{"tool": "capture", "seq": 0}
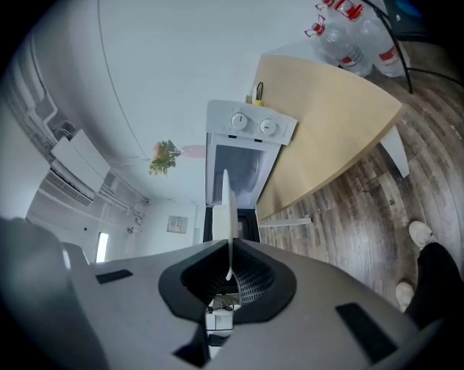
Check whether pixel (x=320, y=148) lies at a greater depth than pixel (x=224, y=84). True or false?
false
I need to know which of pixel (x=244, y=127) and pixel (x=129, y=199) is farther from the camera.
pixel (x=129, y=199)
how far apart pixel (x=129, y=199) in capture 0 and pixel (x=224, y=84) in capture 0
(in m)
3.073 m
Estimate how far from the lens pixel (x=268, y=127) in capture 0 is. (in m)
0.253 m
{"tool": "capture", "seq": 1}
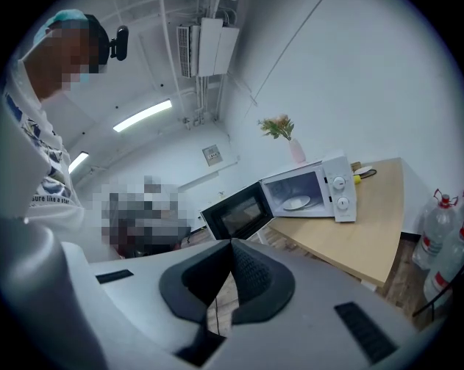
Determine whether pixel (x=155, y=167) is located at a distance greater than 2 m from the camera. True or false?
true
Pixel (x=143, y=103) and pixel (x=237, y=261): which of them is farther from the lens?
pixel (x=143, y=103)
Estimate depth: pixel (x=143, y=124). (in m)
2.005 m
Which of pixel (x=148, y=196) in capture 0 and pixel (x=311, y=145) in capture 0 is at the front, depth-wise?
pixel (x=311, y=145) in capture 0
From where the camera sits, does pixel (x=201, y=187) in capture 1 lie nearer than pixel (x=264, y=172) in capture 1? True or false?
false
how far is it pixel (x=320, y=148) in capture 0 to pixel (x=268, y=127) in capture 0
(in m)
0.133 m
